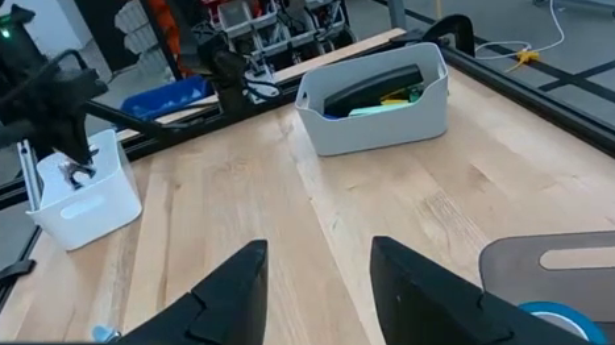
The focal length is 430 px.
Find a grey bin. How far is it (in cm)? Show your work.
Position in the image: (416, 121)
Edge pixels: (302, 120), (446, 85)
Size in the image = sqrt((446 - 302)^2 + (120 - 85)^2) = 148 px
True size ≈ 18.2 cm
Depth = focal length * true size / size in the image = 430 * 18.2 / 148 = 52.9 cm
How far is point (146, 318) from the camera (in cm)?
45.2
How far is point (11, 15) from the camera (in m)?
0.53
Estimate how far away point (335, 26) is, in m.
2.32
